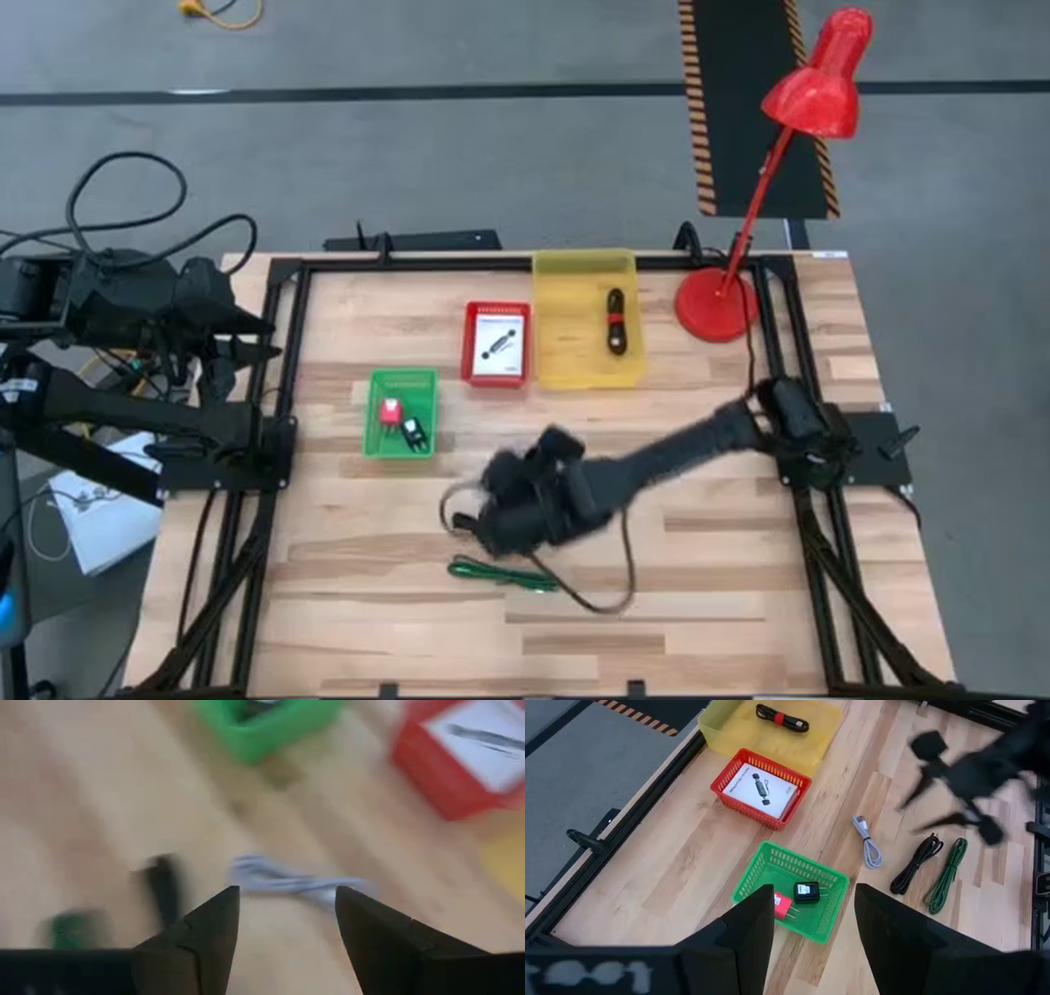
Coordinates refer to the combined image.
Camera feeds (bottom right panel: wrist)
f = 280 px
**Question:** Tell me the depth offset from the white printed card at [761, 788] to pixel [1018, 783]. I need it in centimeters. No need to be exact.
**Answer:** 12

**Question:** Which sits in front relative to the camera, pixel [569, 759] or the green bin at [749, 875]?
**Answer:** green bin at [749, 875]

**Question:** How far away from the viewer does pixel [639, 785] sit (centimeters)? No need to be exact.
**Answer:** 147

**Question:** How far away from the viewer does pixel [544, 713] sit (centimeters)? No need to be exact.
**Answer:** 163

**Question:** For my depth test, please say which of pixel [894, 930] and pixel [970, 839] is the farther object.
**Answer:** pixel [970, 839]

**Question:** Where along the depth axis is pixel [594, 771], counting from the camera (centimeters)? No need to be exact.
**Answer:** 149

